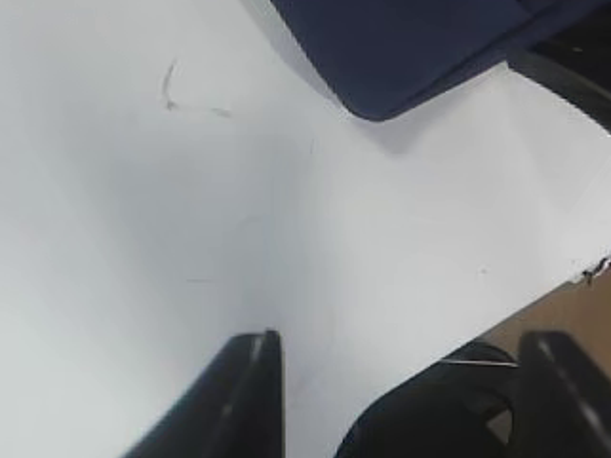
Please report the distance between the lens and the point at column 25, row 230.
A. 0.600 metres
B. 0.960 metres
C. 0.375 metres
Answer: C
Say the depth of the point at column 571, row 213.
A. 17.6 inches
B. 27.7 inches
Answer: A
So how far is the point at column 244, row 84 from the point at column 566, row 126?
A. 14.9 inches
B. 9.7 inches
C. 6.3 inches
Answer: C
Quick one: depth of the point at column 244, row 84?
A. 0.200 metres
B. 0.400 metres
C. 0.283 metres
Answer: B
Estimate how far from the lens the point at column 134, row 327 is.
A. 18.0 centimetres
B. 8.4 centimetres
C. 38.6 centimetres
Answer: C
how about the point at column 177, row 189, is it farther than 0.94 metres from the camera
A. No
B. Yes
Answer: A
